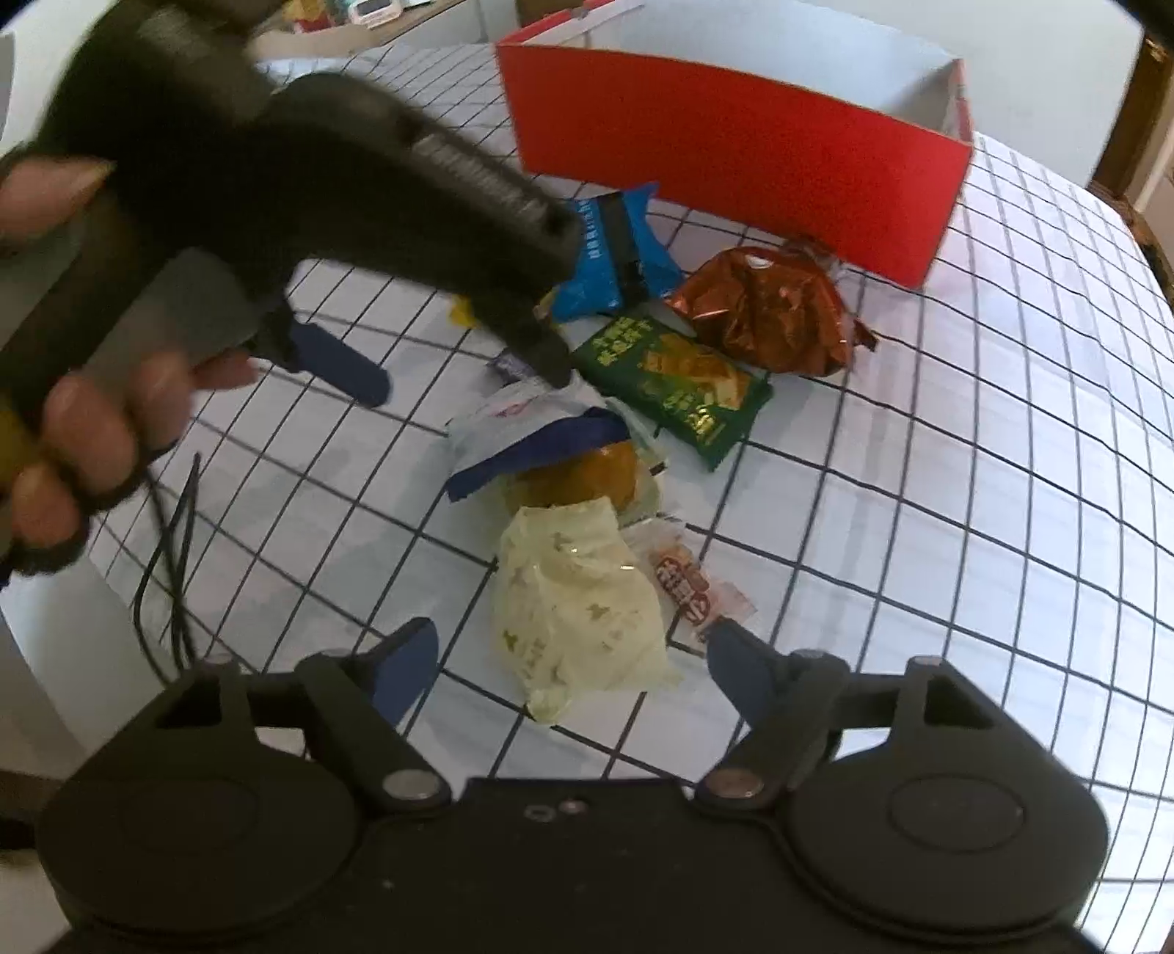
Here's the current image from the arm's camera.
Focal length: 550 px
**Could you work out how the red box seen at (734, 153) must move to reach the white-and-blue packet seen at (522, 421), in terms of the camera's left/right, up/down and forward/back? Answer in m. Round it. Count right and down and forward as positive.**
(-0.10, 0.16, -0.06)

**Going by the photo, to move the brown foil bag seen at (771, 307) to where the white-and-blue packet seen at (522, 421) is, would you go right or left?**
left

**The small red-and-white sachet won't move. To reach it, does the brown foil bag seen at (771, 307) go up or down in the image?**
down

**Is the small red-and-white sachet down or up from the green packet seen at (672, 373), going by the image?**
down

